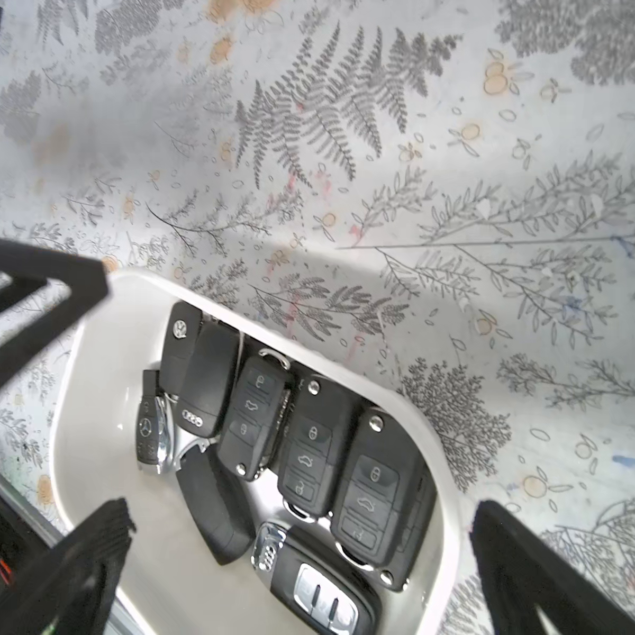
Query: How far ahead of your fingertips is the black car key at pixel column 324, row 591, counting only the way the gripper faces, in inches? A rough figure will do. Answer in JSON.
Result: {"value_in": 2}
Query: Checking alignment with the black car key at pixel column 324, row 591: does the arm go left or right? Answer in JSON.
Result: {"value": "right"}
